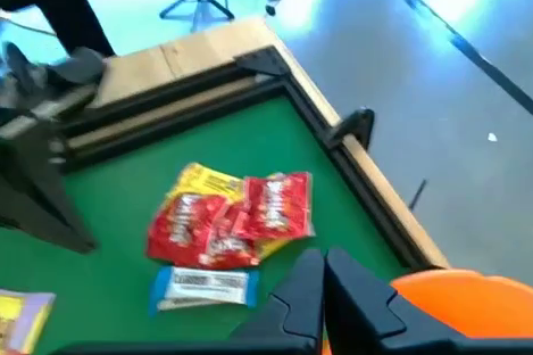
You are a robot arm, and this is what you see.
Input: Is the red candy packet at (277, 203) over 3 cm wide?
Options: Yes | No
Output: Yes
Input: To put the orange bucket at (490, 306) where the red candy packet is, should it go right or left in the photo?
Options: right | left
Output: left
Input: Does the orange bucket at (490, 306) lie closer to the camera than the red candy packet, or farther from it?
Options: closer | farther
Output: closer
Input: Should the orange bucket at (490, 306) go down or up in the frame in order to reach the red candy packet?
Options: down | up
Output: up
